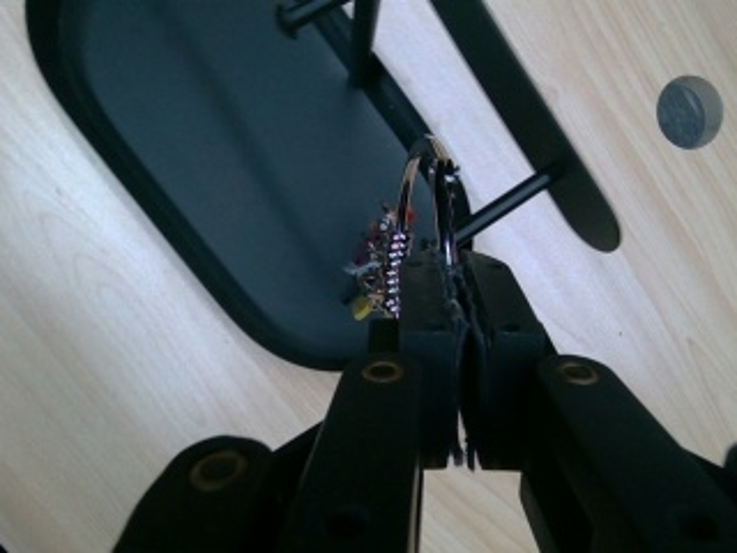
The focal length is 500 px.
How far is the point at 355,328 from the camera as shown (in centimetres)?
31.9

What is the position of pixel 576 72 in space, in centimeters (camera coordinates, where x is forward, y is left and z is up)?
(32.2, -13.9, 13.6)

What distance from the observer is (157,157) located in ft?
1.013

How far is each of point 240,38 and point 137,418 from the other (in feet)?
0.786

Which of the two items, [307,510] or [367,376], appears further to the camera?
[367,376]

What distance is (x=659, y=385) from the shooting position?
33.6 centimetres

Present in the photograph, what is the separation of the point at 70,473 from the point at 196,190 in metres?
0.190

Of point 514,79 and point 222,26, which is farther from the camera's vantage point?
point 222,26

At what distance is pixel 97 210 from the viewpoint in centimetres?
31.0

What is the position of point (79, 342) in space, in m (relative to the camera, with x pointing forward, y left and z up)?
(0.315, 0.173, -0.040)

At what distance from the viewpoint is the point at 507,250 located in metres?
0.326

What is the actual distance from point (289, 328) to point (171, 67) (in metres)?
0.170

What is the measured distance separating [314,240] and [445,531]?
0.212m

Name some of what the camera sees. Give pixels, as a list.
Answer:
- ring (441, 201)

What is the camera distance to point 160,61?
305 mm

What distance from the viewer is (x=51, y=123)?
306 mm

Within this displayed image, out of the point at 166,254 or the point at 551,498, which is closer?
the point at 551,498

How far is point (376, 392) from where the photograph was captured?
0.228ft
